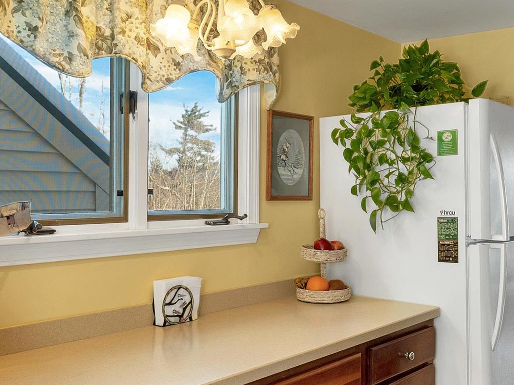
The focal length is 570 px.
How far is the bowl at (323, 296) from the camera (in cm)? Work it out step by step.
Opposite edges: (295, 295), (352, 295)
Physical span ≈ 25.2 cm
Span in pixels = 352 − 295 = 57 px
Distance from the camera = focal length × physical span / span in pixels = 570 × 25.2 / 57 = 252.0 cm
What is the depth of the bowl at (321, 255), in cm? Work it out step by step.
Opposite edges: (300, 255), (346, 257)
Physical span ≈ 21.0 cm
Span in pixels = √((346 − 300)² + (257 − 255)²) = 46 px
Distance from the camera = focal length × physical span / span in pixels = 570 × 21.0 / 46 = 260.2 cm
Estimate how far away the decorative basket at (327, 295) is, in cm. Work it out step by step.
Opposite edges: (295, 295), (352, 295)
Physical span ≈ 25.1 cm
Span in pixels = 352 − 295 = 57 px
Distance from the camera = focal length × physical span / span in pixels = 570 × 25.1 / 57 = 251.0 cm
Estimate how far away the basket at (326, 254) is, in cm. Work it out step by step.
Opposite edges: (300, 255), (346, 257)
Physical span ≈ 21.0 cm
Span in pixels = √((346 − 300)² + (257 − 255)²) = 46 px
Distance from the camera = focal length × physical span / span in pixels = 570 × 21.0 / 46 = 260.2 cm
